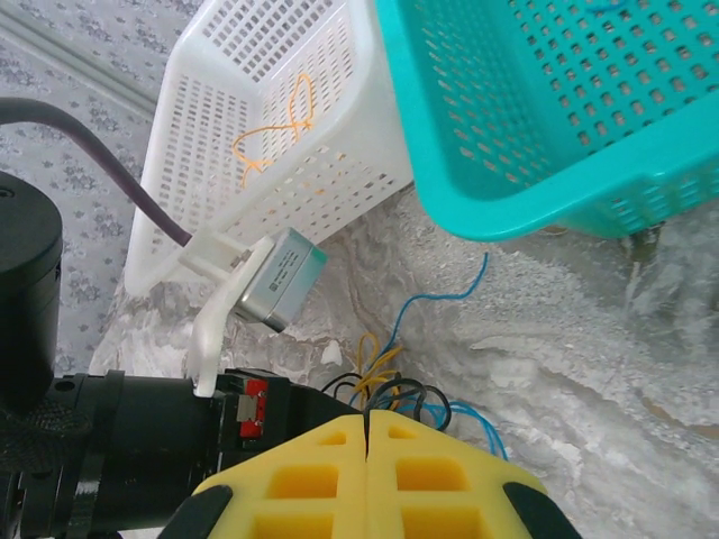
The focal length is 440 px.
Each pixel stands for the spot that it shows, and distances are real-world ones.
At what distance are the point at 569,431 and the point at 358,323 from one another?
149 millimetres

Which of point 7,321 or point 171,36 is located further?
point 171,36

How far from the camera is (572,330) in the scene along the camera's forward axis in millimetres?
207

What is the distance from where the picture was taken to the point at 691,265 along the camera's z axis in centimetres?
18.3

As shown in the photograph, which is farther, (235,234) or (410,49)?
(235,234)

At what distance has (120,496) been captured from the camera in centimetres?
14.6

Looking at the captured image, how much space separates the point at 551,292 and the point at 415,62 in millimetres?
128

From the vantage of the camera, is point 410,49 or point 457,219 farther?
point 410,49

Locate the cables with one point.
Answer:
[381, 387]

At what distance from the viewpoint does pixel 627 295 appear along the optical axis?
0.195m

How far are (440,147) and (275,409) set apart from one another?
11.2 centimetres

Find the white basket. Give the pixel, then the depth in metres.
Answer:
(281, 124), 0.472 metres

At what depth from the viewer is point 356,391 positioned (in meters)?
0.281

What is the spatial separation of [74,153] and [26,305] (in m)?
0.750

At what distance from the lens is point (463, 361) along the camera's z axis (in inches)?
9.45

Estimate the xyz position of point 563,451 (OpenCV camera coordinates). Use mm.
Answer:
(89, 80, 192)

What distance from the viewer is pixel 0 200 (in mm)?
116

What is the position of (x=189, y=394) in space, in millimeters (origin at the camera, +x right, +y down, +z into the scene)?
(-67, 49, 170)

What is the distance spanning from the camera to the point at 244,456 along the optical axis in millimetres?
151
